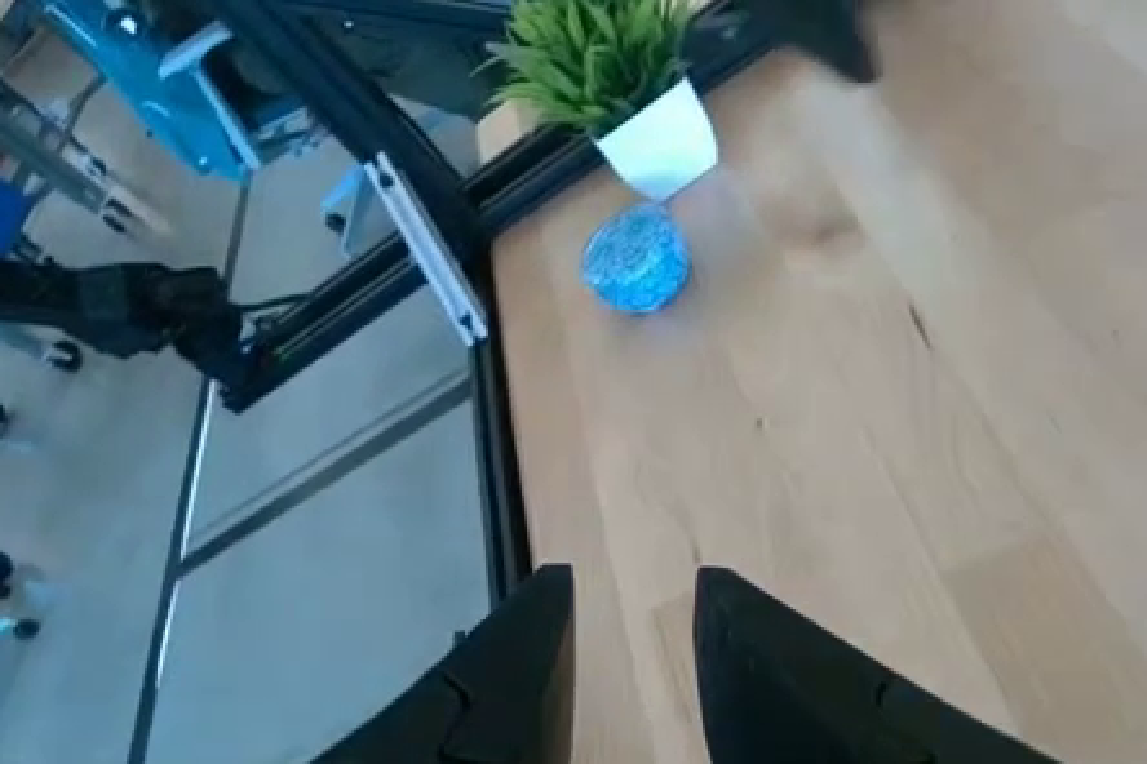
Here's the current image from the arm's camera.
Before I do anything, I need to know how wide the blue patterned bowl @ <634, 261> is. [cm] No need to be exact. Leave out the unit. 6
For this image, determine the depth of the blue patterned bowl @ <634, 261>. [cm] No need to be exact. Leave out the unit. 49
